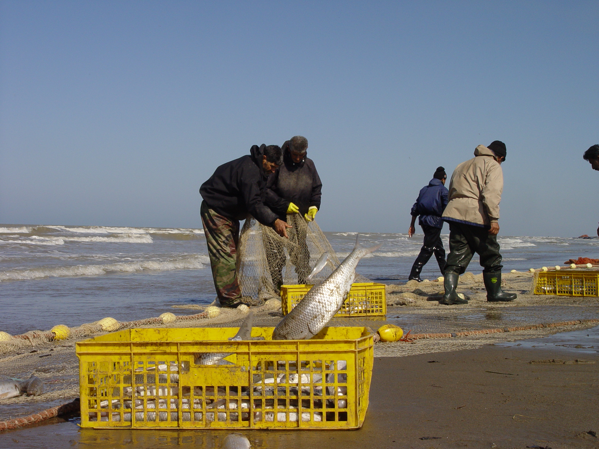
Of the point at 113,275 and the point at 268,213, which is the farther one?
the point at 113,275

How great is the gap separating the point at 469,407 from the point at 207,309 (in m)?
3.96

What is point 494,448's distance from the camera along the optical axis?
6.71ft

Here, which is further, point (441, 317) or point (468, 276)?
point (468, 276)

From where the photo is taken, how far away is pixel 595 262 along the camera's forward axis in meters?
14.8

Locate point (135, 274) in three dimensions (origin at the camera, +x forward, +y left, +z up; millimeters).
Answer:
(13914, 4306, -1305)

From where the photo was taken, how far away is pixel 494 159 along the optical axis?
6816mm

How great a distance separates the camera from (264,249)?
6941mm

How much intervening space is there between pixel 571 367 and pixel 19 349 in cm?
421

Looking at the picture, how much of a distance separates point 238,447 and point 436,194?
27.6 ft

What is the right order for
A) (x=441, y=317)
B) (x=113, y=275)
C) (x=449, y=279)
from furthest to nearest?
(x=113, y=275) > (x=449, y=279) > (x=441, y=317)

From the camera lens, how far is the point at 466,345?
4.12 meters

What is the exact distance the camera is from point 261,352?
7.40 feet

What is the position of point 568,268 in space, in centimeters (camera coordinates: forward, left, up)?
(1172, -595, -97)

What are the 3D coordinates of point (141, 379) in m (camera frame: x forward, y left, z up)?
(2.93, 0.87, -0.86)

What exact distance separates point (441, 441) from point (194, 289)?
27.8 feet

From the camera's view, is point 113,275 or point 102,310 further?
point 113,275

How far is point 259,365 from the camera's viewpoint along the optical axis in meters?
2.63

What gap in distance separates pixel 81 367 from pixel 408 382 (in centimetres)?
178

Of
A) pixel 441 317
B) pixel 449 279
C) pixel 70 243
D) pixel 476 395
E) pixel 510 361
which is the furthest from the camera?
pixel 70 243

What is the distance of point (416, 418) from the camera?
7.95ft

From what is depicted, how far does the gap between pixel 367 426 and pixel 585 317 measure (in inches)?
159

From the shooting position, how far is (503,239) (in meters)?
61.7
